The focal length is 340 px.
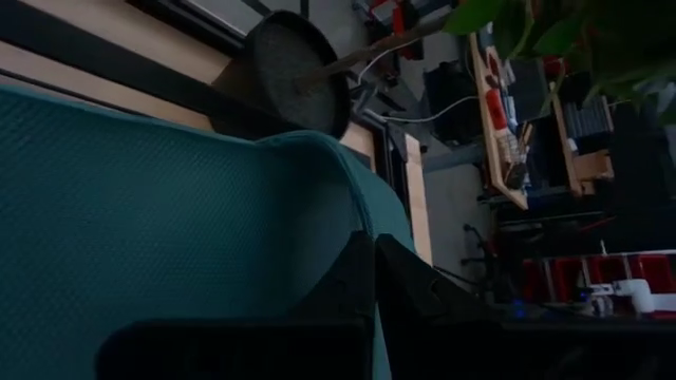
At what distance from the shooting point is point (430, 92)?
248.6 cm

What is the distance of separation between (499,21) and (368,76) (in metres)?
2.45

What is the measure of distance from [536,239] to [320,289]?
13.447 ft

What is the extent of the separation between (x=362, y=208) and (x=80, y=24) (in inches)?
10.92

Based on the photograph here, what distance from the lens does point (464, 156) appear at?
230.9 cm

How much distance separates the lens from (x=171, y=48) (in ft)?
1.02

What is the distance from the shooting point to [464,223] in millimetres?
3493

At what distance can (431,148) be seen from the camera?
2980mm

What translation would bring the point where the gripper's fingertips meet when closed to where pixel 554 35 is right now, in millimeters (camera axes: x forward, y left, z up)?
(58, -96, 97)

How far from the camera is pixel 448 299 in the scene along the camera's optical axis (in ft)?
0.21

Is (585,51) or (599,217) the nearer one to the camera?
(585,51)

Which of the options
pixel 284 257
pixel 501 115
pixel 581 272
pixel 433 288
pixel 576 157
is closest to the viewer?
pixel 433 288

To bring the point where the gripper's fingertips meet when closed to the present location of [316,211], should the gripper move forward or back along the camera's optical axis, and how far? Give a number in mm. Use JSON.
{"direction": "forward", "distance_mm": 48}

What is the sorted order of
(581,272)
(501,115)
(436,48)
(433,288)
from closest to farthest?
1. (433,288)
2. (501,115)
3. (436,48)
4. (581,272)

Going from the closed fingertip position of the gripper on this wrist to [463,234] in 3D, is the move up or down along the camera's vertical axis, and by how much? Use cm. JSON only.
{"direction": "down", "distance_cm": 39.9}

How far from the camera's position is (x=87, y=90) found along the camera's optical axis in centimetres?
24.9

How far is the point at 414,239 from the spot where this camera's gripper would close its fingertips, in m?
0.52

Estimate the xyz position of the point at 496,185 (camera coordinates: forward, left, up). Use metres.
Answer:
(1.611, -0.741, 0.037)

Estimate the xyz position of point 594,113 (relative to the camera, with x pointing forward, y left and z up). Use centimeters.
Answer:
(396.0, -297.4, 93.2)

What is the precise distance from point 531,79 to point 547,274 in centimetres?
207.2

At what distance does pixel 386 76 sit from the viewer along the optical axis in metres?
2.70

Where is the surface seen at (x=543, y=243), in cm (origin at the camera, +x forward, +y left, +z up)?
(354.9, -212.6, -52.6)

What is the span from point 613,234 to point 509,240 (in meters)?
0.92

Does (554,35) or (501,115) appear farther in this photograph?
(501,115)

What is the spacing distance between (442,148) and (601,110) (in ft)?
7.96

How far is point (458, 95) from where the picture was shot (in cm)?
225.2

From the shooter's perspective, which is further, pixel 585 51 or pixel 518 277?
pixel 518 277
